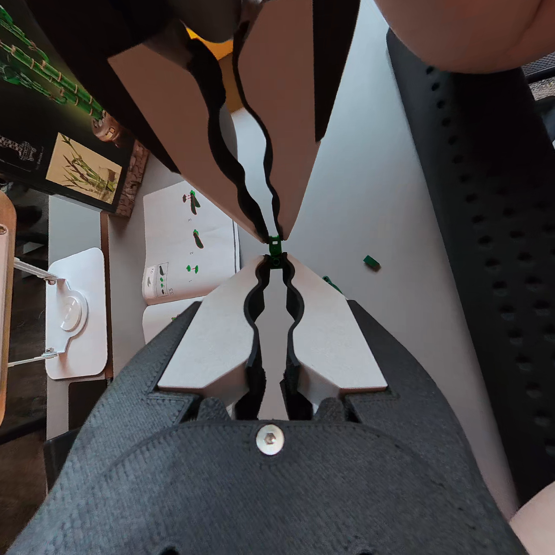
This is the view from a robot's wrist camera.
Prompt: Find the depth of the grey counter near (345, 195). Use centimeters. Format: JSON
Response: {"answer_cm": 28.8}

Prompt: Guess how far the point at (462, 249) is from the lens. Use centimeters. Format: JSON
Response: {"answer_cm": 22.5}

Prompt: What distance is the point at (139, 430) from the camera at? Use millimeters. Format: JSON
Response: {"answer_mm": 55}

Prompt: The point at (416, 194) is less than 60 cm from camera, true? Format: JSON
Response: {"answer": true}

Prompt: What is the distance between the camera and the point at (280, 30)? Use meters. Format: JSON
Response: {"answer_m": 0.069}

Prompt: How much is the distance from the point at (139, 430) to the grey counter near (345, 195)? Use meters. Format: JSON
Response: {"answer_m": 0.295}

